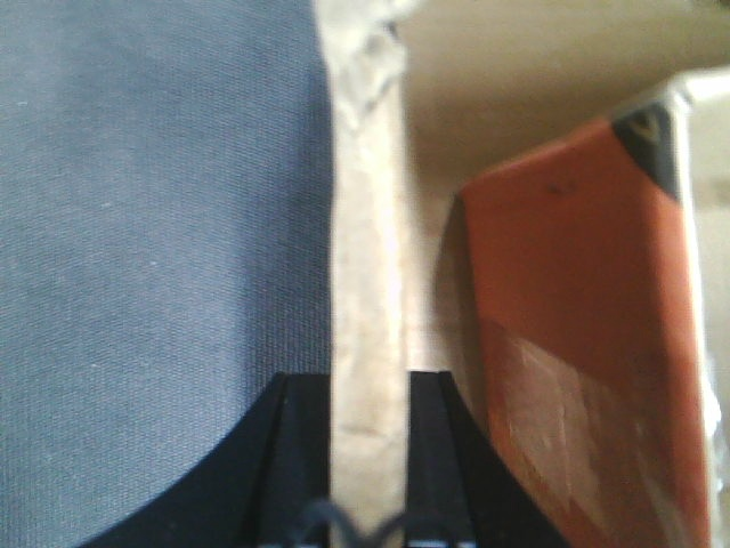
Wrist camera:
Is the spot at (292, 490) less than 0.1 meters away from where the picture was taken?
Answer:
yes
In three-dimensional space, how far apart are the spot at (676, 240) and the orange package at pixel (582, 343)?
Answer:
About 0.041 meters.
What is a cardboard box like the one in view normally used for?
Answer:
It is normally used for storing or carrying things.
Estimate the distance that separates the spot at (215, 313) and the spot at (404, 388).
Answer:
Estimated: 0.191 meters.
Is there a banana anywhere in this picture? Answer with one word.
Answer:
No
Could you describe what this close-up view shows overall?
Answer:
The pale, slightly worn edge of what looks like a cardboard box runs down the middle of the view, with dark gripper parts at the bottom. Blue woven fabric lies to the left, and an orange-red package with a pale edge sits to the right, on the tan inner side of the box.
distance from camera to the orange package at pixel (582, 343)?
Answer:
It's 0.125 meters away.
